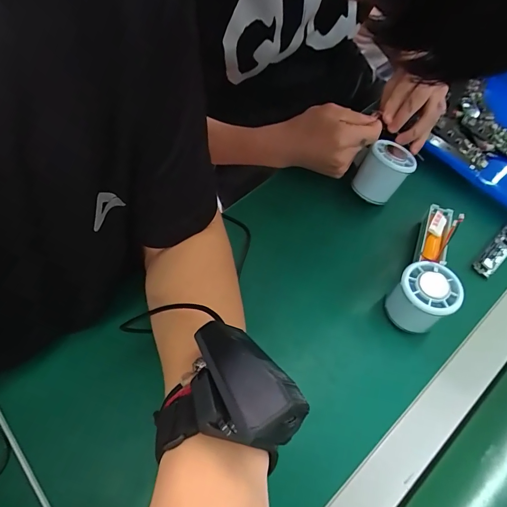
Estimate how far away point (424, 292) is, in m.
0.341
